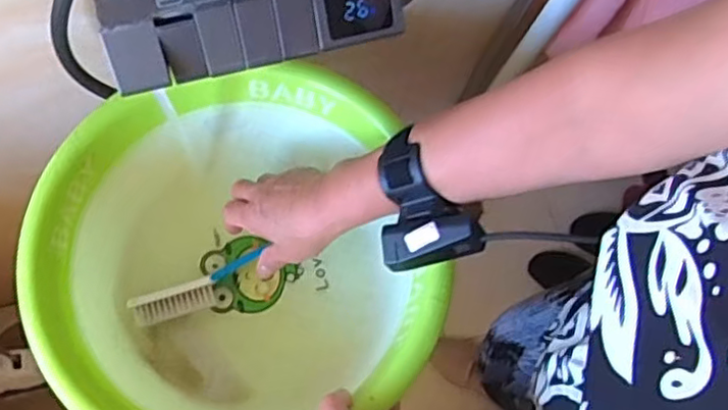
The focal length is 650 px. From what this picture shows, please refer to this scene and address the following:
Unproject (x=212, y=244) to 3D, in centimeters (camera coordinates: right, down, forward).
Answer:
(-15.5, 4.0, 65.6)

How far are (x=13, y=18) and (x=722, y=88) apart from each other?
1.707 feet

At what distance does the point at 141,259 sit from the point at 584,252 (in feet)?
3.330

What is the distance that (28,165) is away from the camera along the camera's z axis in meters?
0.786

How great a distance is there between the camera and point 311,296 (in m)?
0.644

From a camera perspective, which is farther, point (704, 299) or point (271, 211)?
point (271, 211)

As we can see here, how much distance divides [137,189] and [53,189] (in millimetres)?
108

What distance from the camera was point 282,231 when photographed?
21.27 inches

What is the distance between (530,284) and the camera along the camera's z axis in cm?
139.6

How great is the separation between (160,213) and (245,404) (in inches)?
8.23

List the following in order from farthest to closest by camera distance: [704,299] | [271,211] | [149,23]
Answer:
1. [271,211]
2. [149,23]
3. [704,299]

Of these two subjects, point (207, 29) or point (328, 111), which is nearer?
point (207, 29)

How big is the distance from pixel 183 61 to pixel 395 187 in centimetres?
17.1

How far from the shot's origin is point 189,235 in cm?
65.6

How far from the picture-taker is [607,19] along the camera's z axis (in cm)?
70.5

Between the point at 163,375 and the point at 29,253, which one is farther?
the point at 163,375

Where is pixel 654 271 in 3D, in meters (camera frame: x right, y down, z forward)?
(0.146, 0.034, 0.343)

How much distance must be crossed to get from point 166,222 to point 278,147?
13.8 cm

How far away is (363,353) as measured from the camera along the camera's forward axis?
2.039 feet

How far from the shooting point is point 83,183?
0.558 meters

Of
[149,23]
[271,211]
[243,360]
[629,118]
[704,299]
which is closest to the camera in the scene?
[704,299]

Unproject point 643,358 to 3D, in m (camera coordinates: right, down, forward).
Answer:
(0.139, 0.077, 0.336)

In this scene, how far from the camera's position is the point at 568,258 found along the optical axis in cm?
138.9
